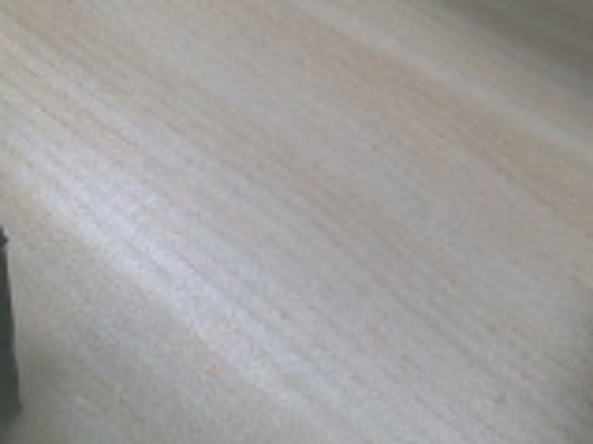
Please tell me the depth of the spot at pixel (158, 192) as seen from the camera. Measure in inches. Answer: It's about 5 inches away.
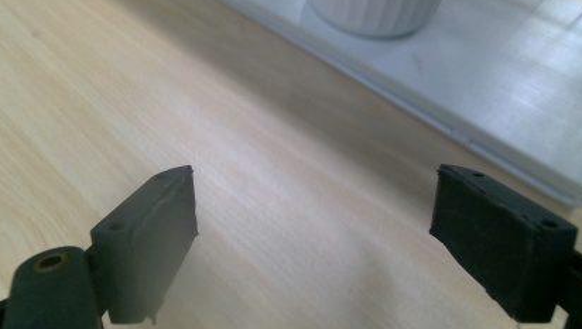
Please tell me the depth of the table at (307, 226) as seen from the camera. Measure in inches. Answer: It's about 5 inches away.
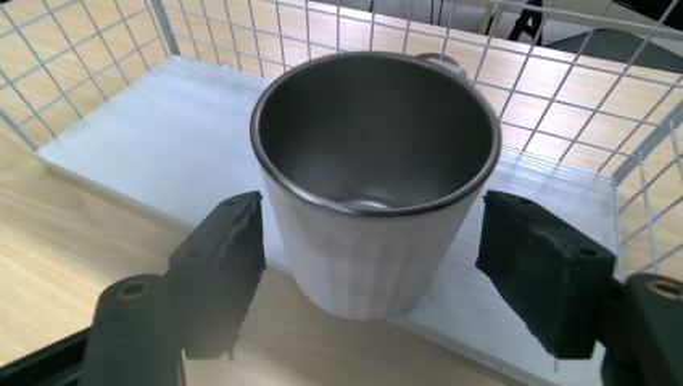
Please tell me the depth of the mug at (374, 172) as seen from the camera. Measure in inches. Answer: It's about 7 inches away.
